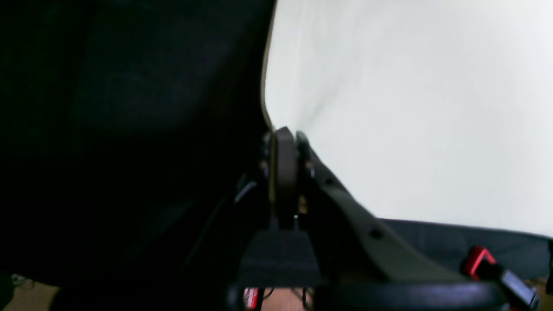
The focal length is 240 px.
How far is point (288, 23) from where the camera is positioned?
0.144 m

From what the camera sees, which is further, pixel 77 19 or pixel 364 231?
pixel 77 19

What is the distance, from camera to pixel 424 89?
0.172 metres

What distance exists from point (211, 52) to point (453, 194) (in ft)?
0.682

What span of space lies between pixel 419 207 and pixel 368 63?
0.116m

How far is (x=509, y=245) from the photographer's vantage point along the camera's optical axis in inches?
8.80

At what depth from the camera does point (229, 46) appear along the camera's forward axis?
13.8 cm

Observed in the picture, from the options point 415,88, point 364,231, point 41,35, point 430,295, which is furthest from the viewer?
point 415,88

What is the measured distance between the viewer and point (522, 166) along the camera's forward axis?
0.203 m

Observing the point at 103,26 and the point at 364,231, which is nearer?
the point at 364,231

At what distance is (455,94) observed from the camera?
0.588 ft

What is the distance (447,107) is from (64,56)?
244 mm

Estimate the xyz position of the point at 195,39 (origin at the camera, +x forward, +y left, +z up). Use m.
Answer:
(0.132, 0.048, 0.067)

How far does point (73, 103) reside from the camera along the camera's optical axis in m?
0.117

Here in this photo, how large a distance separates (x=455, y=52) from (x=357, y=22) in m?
0.085

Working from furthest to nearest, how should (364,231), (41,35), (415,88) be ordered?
(415,88) → (41,35) → (364,231)

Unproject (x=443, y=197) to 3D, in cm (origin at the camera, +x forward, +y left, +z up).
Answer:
(18.6, -13.0, -3.1)

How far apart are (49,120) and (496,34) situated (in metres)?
0.304

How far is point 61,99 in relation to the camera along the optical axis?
4.53 inches

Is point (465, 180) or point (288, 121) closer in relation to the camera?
point (288, 121)

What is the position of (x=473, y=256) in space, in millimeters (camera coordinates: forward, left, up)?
(210, -174, -89)

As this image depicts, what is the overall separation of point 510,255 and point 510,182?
0.083 metres

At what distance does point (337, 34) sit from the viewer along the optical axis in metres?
0.151
